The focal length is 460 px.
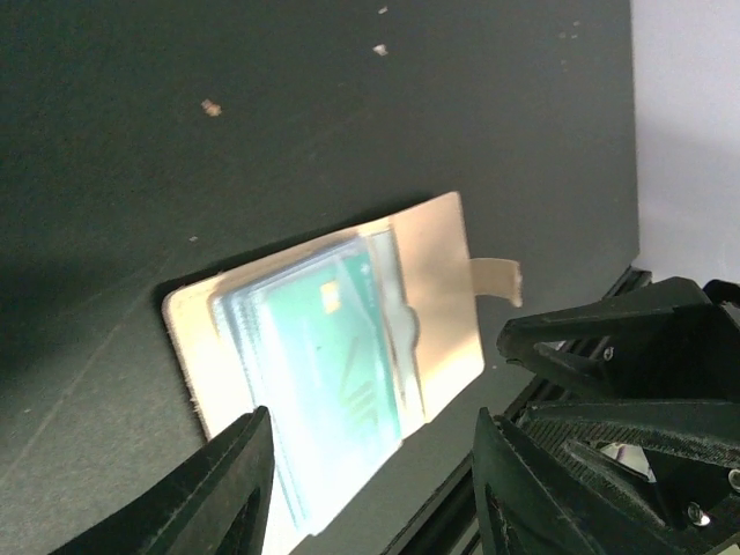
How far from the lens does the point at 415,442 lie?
22.9cm

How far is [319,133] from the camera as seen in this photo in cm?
17.4

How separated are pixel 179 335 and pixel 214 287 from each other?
0.02 metres

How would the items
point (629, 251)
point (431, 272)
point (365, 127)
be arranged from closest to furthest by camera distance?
point (365, 127) < point (431, 272) < point (629, 251)

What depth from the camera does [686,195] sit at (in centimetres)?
60.3

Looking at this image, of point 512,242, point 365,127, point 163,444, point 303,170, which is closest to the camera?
point 163,444

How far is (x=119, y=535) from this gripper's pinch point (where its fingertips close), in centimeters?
5.3

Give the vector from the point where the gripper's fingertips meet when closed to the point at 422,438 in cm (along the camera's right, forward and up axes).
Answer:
(2.6, 13.7, -4.8)

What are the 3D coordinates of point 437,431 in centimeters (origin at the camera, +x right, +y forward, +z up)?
(3.6, 24.3, -8.1)

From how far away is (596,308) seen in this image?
0.590 feet

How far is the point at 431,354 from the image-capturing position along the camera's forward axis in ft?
0.72

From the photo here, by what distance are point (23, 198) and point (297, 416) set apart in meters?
0.10

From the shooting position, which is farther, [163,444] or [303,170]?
[303,170]

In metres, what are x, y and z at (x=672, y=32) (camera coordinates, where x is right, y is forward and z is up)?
(0.366, 0.545, 0.302)

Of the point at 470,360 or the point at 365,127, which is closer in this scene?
the point at 365,127

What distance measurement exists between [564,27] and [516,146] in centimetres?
14.7

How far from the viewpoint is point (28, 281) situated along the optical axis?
0.350ft

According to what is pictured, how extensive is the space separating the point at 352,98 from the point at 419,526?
0.22m

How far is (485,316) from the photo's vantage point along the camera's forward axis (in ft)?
0.91

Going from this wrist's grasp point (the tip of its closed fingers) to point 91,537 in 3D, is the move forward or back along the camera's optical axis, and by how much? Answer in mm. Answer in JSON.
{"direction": "back", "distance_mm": 44}

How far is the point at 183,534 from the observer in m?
0.06

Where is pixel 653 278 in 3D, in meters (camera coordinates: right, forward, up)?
(0.419, 0.666, 0.005)

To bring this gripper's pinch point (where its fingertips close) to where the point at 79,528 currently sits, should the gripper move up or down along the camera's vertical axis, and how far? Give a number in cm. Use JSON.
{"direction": "down", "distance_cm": 3.1}

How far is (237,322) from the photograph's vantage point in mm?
139

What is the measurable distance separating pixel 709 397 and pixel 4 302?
0.743 feet

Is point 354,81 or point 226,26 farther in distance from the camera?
point 354,81

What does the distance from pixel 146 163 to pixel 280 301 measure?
56mm
